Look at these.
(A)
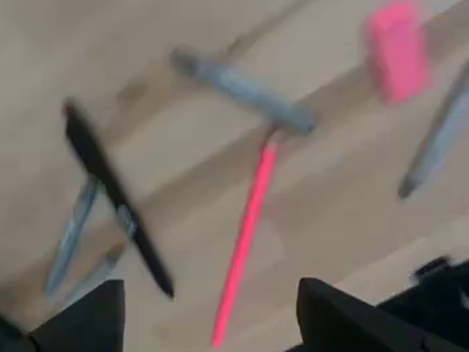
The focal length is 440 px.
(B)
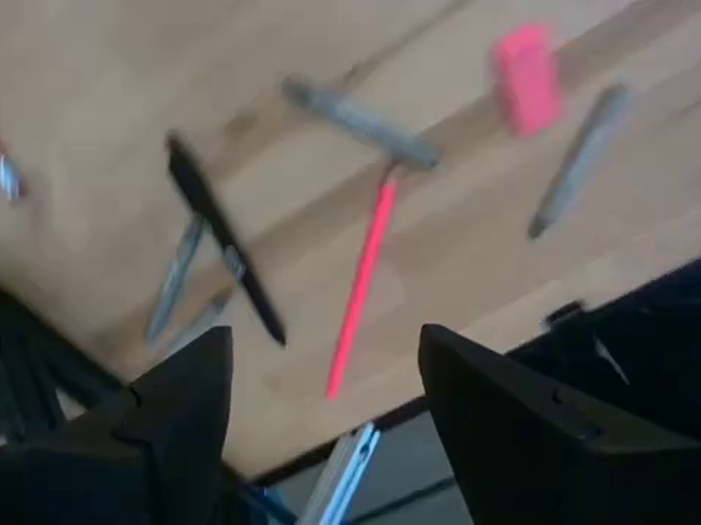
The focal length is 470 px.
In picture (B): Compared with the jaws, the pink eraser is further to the right in the image.
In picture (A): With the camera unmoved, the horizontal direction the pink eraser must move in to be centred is left.
